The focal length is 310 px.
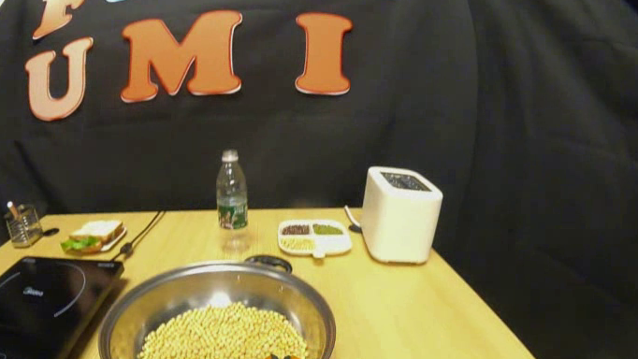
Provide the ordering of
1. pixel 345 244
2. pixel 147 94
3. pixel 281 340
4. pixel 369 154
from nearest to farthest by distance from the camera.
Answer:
pixel 281 340, pixel 345 244, pixel 147 94, pixel 369 154

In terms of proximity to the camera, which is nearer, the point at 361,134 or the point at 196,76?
the point at 196,76

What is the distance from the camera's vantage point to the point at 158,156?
2.549ft

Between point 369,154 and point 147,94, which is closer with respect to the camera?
point 147,94

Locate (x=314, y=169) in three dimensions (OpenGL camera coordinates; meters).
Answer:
(-0.011, 0.033, -0.883)

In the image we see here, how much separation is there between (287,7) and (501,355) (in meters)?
1.00

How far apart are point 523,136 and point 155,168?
107.7cm

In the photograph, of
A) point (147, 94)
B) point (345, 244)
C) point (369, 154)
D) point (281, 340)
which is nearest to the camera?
point (281, 340)

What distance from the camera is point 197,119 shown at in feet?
2.55

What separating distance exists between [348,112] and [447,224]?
0.55 m

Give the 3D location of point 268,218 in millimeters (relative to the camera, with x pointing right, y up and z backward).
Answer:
(-125, -108, -727)

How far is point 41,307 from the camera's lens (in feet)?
0.78

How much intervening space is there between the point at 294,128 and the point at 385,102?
0.952ft

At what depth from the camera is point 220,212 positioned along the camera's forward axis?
1.738 ft

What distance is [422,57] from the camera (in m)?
0.85

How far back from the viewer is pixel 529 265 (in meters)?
0.67

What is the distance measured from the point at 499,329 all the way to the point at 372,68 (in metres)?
0.80

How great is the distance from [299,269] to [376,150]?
53.8cm

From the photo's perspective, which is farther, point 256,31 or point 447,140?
point 447,140

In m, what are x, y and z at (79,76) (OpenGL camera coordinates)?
(-0.698, 0.410, -0.657)

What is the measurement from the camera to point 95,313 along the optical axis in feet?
1.00

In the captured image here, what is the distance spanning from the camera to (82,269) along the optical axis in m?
0.34

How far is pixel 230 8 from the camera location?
0.71m
